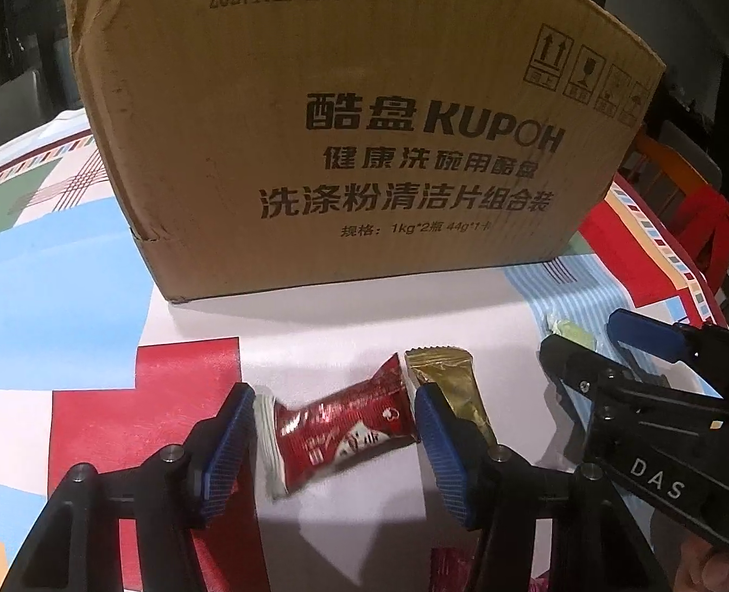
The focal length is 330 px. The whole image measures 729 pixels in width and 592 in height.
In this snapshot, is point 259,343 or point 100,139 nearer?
point 100,139

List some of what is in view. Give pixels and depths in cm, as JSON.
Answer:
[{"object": "KUPOH cardboard box", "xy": [338, 114], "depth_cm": 8.7}]

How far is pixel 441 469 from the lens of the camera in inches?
3.39

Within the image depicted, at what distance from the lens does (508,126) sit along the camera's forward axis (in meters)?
0.10

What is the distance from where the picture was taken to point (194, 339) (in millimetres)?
128

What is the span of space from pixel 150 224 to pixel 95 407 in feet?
0.27

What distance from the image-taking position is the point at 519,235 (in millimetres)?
159

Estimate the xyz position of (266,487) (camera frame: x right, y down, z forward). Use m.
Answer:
(-0.033, 0.067, 0.099)

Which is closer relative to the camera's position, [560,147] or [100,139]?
[100,139]

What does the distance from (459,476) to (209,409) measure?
0.09m

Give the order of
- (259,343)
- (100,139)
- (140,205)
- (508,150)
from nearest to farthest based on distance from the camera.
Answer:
(100,139)
(140,205)
(508,150)
(259,343)

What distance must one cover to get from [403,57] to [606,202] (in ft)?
1.06

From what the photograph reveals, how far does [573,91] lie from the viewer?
0.295ft

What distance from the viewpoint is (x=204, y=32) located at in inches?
2.18

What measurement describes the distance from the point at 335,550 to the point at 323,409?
52mm

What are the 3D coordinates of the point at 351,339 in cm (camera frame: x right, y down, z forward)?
(-0.5, 1.8, 14.0)

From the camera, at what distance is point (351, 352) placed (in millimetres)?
136

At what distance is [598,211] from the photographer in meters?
0.26
